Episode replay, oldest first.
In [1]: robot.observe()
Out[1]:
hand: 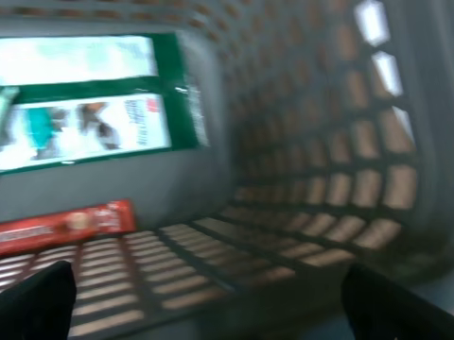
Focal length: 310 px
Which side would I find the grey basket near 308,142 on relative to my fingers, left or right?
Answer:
right
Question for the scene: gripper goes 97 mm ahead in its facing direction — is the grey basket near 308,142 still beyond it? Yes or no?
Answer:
yes
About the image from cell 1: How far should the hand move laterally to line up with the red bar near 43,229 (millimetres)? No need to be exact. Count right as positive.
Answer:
-155
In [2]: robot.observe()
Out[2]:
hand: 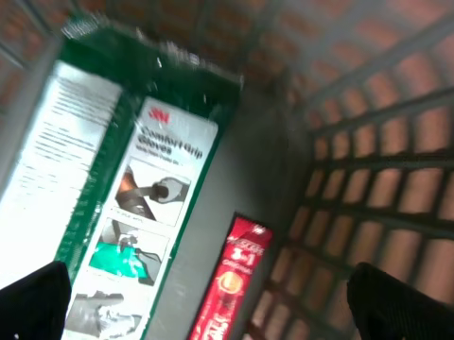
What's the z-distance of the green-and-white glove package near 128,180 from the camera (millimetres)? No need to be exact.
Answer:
235
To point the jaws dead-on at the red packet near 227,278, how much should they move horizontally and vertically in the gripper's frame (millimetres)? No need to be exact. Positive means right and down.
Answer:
[18, 118]
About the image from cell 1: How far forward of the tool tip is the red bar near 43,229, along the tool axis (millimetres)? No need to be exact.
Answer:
165
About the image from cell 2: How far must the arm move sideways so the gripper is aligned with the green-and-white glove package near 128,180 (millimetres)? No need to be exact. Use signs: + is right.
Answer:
-59
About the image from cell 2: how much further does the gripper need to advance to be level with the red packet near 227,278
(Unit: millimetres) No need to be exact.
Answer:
116
